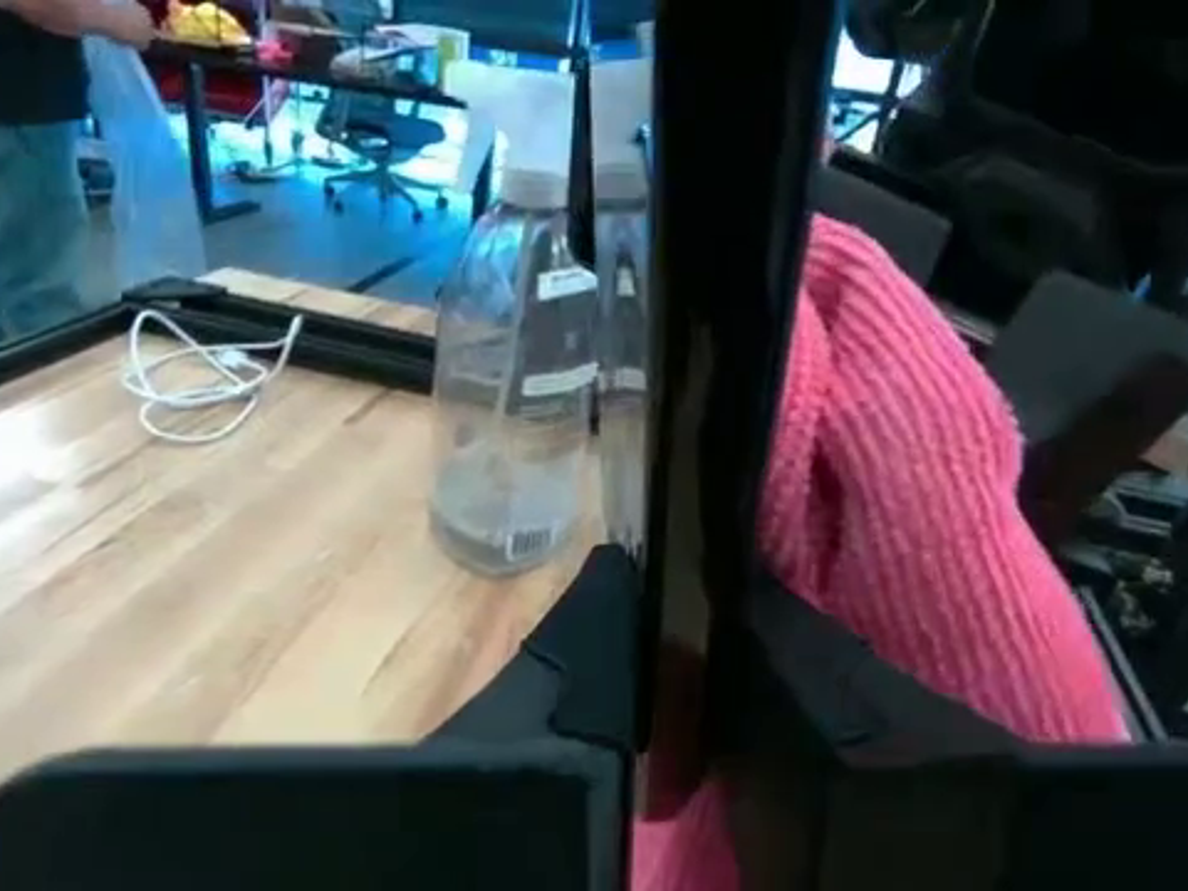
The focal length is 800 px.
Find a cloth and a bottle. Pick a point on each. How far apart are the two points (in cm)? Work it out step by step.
Cloth: at (902, 545), depth ≈ 8.6 cm
Bottle: at (516, 300), depth ≈ 38.2 cm
Gap across the image ≈ 11.0 cm
Depth gap = 38.2 - 8.6 = 29.6 cm
Straight-line distance = √(gap across the image² + depth gap²) = √(11.0² + 29.6²) = 31.6 cm
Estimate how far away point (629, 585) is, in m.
0.09
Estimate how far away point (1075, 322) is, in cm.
12.8
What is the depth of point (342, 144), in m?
4.20
